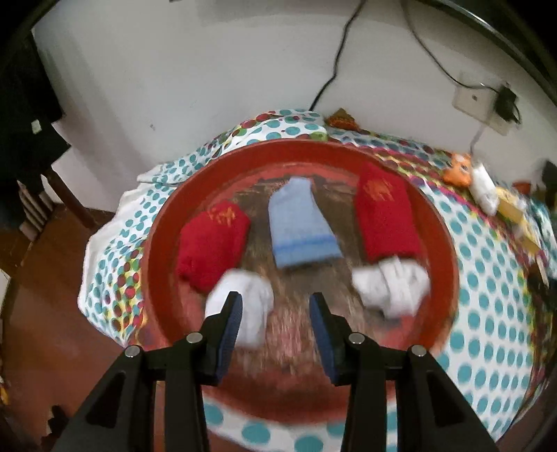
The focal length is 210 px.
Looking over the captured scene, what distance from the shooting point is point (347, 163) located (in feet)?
0.904

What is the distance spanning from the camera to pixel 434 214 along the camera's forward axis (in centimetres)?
19.3

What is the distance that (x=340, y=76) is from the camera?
29.3cm

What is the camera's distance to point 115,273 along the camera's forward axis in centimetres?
32.5

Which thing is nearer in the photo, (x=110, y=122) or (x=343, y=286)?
(x=343, y=286)

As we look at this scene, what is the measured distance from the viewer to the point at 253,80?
339mm

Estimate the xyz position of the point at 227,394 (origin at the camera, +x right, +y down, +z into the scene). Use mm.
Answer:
(-33, 106, 117)

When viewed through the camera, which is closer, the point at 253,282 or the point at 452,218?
the point at 253,282

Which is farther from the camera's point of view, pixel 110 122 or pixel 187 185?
pixel 110 122

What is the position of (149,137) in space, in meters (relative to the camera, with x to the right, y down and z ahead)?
(-0.375, -0.308, 0.509)

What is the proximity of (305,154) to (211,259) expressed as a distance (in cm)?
20.8

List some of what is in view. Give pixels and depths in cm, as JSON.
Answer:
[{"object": "red tray", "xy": [438, 222], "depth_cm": 18.7}]

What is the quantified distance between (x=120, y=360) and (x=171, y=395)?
0.094 feet

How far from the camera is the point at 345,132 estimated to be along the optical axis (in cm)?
34.7

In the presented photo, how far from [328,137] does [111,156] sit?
2.607 feet

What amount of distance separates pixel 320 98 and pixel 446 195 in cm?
29.0

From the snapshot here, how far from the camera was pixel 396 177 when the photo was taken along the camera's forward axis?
20.7cm

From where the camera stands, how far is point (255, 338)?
14.0cm
